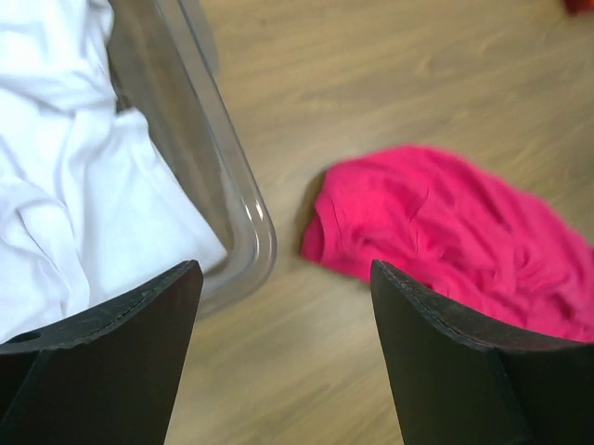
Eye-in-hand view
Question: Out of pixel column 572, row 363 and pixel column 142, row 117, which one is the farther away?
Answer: Pixel column 142, row 117, I'd say.

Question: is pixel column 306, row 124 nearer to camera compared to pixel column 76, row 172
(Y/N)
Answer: N

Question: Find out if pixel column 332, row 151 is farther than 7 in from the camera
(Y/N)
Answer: Y

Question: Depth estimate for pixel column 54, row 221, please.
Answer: 9.9 in or so.

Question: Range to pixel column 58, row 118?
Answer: Pixel column 58, row 118 sits about 10.0 in away.

